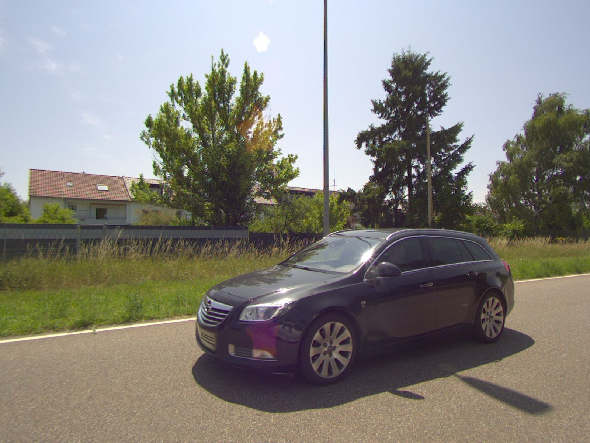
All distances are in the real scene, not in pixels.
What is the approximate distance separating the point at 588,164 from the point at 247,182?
29466 mm

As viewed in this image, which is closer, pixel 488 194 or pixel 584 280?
pixel 584 280

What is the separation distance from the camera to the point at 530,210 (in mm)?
36195

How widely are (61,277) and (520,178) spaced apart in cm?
4208

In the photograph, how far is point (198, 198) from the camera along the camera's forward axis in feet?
65.7

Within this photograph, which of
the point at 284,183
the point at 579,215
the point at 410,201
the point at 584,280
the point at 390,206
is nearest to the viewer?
the point at 584,280

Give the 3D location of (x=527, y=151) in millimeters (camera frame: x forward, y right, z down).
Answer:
(35689, 21862, -6377)

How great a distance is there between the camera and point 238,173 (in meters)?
17.8

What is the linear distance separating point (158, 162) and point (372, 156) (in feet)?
74.6

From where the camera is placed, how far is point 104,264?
9.39m

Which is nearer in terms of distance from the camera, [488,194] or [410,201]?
[410,201]

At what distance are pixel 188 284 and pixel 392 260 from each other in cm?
516

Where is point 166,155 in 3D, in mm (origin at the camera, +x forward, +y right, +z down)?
(19488, -7069, -3455)

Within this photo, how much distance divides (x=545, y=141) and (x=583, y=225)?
15422 mm

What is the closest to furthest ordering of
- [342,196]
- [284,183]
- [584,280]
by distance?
[584,280] < [284,183] < [342,196]

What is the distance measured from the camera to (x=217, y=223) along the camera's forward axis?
2071 centimetres

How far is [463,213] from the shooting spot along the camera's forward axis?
108ft

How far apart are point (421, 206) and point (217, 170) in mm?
18674

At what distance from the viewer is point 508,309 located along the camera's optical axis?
5.35 metres

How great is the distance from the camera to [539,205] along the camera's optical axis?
36.6 meters

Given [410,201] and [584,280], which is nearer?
[584,280]

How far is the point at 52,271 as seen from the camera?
8639 mm

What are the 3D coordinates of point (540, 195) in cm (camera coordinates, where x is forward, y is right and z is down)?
(4065, 2631, -269)
